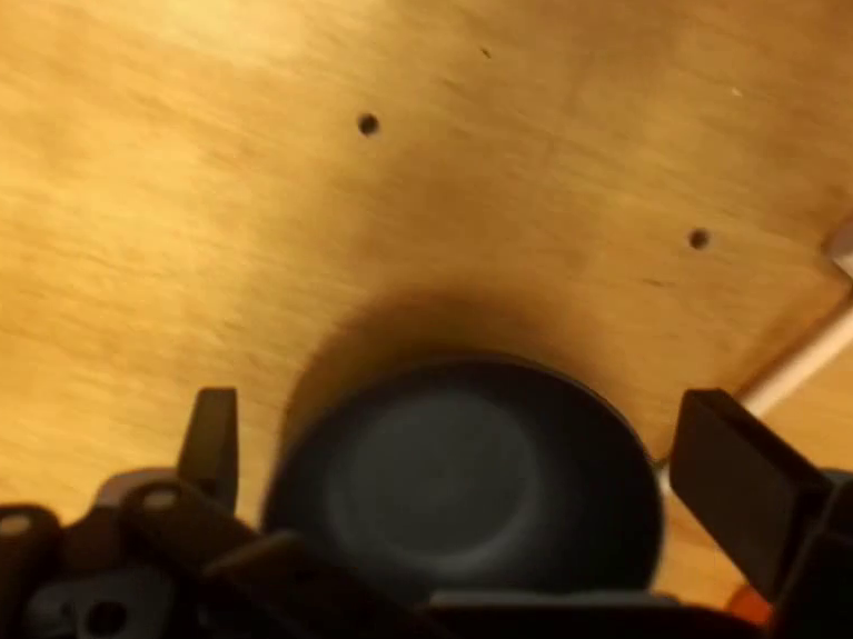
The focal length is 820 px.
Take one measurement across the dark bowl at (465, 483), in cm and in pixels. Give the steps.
Actual size ≈ 16.6 cm
Opposite edges: (271, 489), (649, 467)
Size in pixels = √((649 - 271)² + (489 - 467)²) = 379 px
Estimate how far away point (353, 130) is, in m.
0.361
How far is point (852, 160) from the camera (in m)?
0.357
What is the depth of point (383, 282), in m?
0.381
